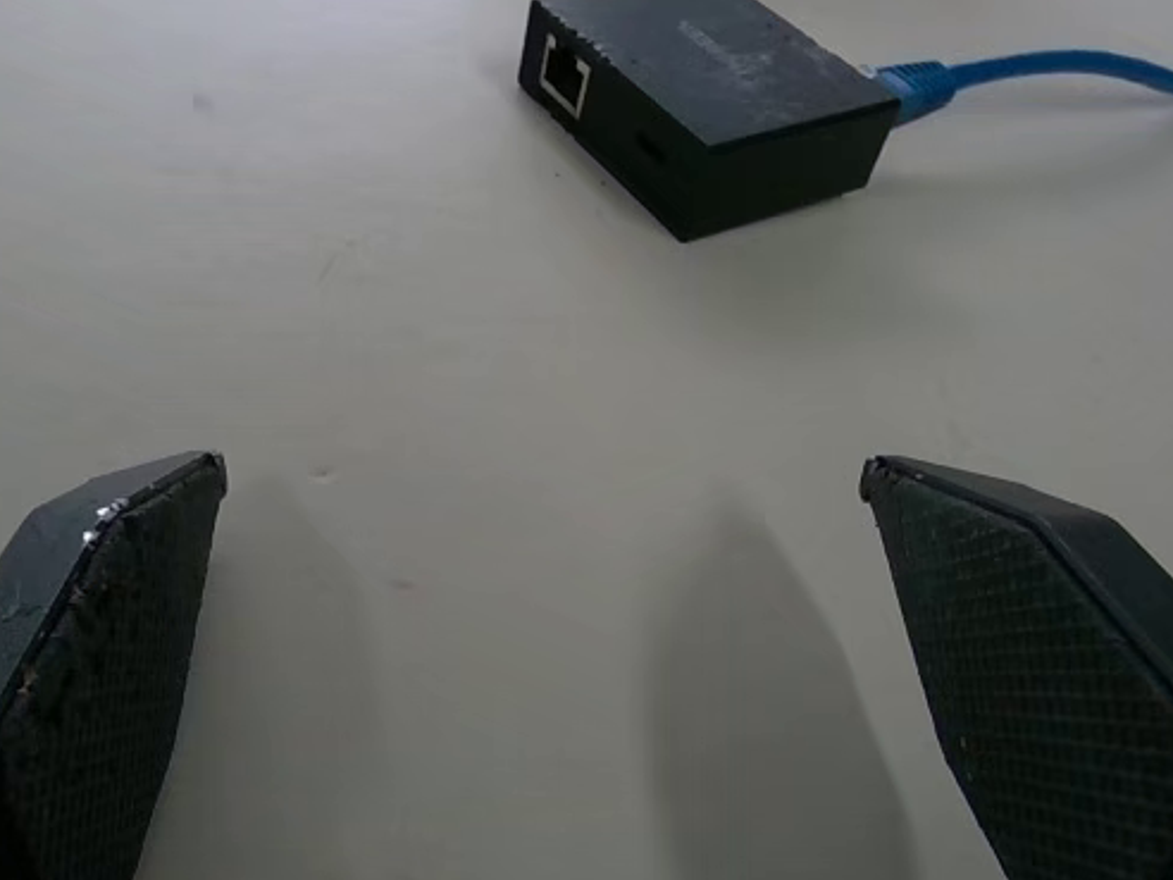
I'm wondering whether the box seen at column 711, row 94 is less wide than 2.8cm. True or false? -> false
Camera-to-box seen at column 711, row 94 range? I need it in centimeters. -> 16.4cm
